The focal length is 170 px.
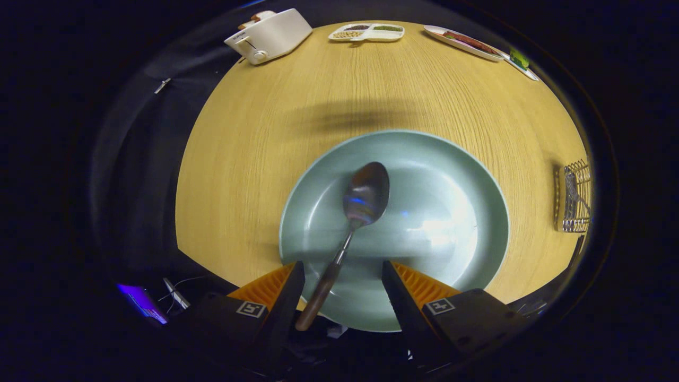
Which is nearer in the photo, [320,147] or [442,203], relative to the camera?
[442,203]

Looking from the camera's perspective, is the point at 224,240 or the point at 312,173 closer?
the point at 312,173

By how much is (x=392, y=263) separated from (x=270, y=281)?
0.103 metres

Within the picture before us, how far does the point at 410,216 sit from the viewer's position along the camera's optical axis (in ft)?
0.496

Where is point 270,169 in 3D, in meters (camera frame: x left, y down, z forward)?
(0.091, -0.041, 0.201)

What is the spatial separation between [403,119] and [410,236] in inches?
5.60

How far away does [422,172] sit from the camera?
15.0 cm

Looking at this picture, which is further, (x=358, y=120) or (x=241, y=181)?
(x=241, y=181)

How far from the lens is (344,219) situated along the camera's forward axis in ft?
0.533

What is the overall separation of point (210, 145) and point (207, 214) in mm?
152

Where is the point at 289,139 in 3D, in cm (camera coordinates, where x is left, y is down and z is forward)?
(6.7, -8.4, 19.8)

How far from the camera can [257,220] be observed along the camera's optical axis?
200 millimetres

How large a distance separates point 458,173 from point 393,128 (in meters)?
0.086

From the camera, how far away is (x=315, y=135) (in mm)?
189

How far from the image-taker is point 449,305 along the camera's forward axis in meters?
0.061

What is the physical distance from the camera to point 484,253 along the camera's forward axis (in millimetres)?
115

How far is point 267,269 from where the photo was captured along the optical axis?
0.632ft
